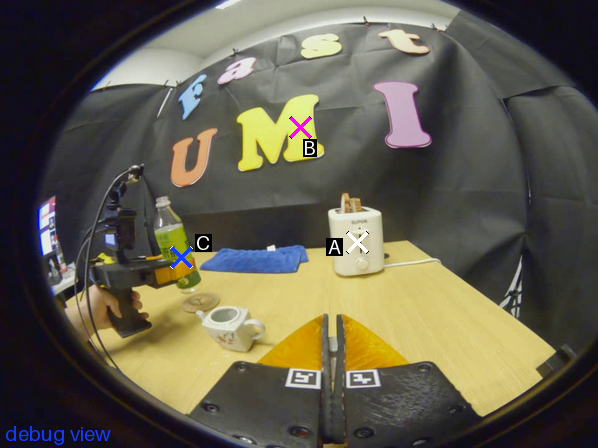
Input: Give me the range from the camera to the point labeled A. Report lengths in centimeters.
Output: 42.6
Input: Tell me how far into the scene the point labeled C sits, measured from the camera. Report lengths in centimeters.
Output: 30.0
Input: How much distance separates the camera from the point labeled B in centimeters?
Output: 65.5
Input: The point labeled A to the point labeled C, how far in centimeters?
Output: 36.1
